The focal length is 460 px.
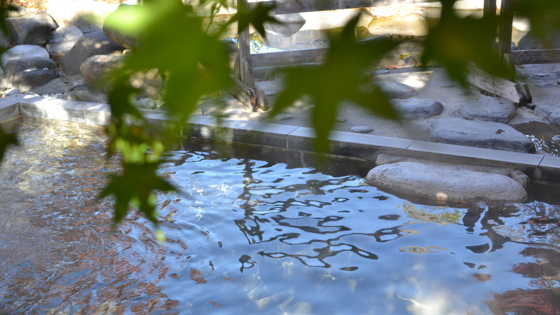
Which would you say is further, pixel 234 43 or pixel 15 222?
pixel 15 222

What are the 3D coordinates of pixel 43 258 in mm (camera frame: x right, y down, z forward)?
(-2123, 906, 4160)

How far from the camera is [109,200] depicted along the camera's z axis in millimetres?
2773

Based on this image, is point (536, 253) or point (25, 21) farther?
point (25, 21)

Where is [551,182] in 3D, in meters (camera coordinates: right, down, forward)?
(2.88, 0.26, 4.91)

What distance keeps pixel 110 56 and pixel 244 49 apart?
92.5 inches

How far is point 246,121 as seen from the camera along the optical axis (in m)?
4.91

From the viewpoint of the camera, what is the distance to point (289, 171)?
562cm

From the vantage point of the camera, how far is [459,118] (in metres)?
6.27

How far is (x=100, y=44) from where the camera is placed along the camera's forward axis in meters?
9.40

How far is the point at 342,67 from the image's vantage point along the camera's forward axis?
0.47 metres

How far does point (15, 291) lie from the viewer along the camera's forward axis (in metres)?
3.75

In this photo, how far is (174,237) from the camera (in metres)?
4.39

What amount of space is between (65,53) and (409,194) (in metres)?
10.7

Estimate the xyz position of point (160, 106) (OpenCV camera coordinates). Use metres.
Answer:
(-0.14, -0.06, 0.56)

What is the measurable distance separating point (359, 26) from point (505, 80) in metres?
0.19

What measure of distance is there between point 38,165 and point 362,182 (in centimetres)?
407

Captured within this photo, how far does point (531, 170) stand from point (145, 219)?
4080 millimetres

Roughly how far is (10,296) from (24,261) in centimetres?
49

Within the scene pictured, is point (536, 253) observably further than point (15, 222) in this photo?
No

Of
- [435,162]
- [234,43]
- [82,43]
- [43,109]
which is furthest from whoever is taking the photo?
[82,43]

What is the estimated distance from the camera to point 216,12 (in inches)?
26.0

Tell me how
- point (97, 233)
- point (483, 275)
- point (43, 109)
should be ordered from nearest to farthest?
point (483, 275) → point (97, 233) → point (43, 109)
